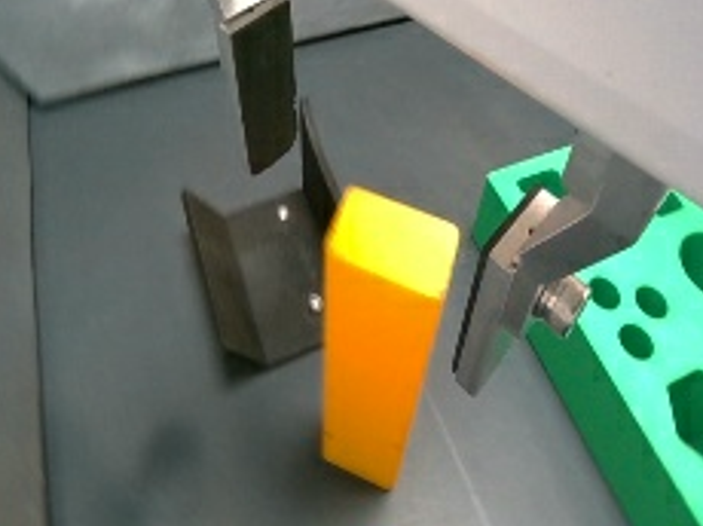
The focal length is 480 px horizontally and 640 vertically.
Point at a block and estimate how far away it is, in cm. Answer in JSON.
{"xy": [380, 325], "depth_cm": 20.7}
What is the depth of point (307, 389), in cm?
33.7
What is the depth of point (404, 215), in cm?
20.1
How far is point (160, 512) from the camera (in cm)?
29.5
